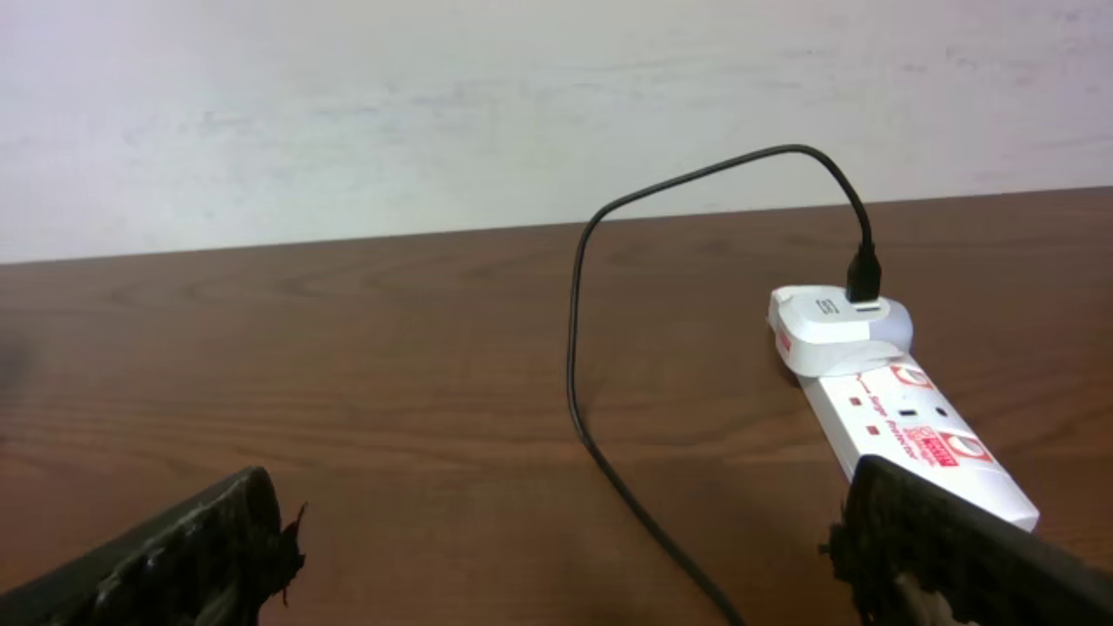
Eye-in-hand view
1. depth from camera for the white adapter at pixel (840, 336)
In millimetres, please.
I'd say 316mm.
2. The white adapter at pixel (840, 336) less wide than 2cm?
No.
